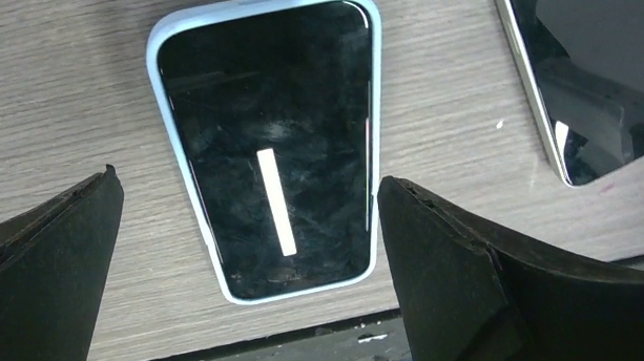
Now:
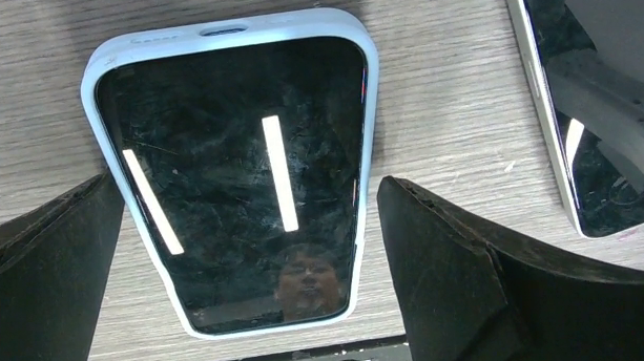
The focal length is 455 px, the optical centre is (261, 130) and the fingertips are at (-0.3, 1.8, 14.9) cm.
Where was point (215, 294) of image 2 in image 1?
[252, 253]
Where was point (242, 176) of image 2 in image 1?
[274, 131]
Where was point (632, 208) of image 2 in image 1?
[606, 156]
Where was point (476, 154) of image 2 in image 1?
[471, 112]
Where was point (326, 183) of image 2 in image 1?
[344, 134]
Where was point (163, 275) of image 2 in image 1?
[209, 234]
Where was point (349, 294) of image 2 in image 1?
[369, 251]
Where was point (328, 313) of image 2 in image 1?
[351, 272]
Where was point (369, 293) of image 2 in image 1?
[385, 257]
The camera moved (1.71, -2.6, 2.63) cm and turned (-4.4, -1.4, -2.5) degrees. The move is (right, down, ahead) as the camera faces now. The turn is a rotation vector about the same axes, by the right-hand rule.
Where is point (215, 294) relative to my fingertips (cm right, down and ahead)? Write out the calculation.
Same point in image 1: (252, 253)
Lens distortion: small
With the camera's turn undone = (252, 253) rotated by (4.4, 1.4, 2.5) degrees = (259, 216)
Parallax in y = 216 - 294 = -78 px
Pixels from centre = 216 - 130 = 86 px
Depth = (focal length * move down - pixels from centre * move ahead) / parallax = (455 * (-2.6) - 86 * 2.63) / (-78) = (-1183 - 226.18) / (-78) = -1409.18 / (-78) = 18.1 cm
Right of the camera = (x - centre x) * depth / focal length = (215 - 261) * 18.1 / 455 = -1.8 cm
Down from the camera = (y - centre y) * depth / focal length = (294 - 130) * 18.1 / 455 = 6.5 cm
From the fingertips = (right, down, depth) - fingertips = (-1.8, 6.5, 18.1) - (-0.3, 1.8, 14.9) = (-1.5, 4.7, 3.2) cm
Between the fingers? no
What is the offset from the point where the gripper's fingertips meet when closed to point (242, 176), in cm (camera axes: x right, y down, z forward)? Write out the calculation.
Same point in image 1: (274, 131)
Lens distortion: small
With the camera's turn undone = (274, 131) rotated by (4.4, 1.4, 2.5) degrees = (286, 97)
Parallax in y = 97 - 176 = -79 px
Pixels from centre = 97 - 130 = -33 px
Depth = (focal length * move down - pixels from centre * move ahead) / parallax = (455 * (-2.6) - (-33) * 2.63) / (-79) = (-1183 - (-86.79)) / (-79) = -1096.21 / (-79) = 13.9 cm
Right of the camera = (x - centre x) * depth / focal length = (242 - 261) * 13.9 / 455 = -0.6 cm
Down from the camera = (y - centre y) * depth / focal length = (176 - 130) * 13.9 / 455 = 1.4 cm
From the fingertips = (right, down, depth) - fingertips = (-0.6, 1.4, 13.9) - (-0.3, 1.8, 14.9) = (-0.3, -0.4, -1.0) cm
Between the fingers? maybe
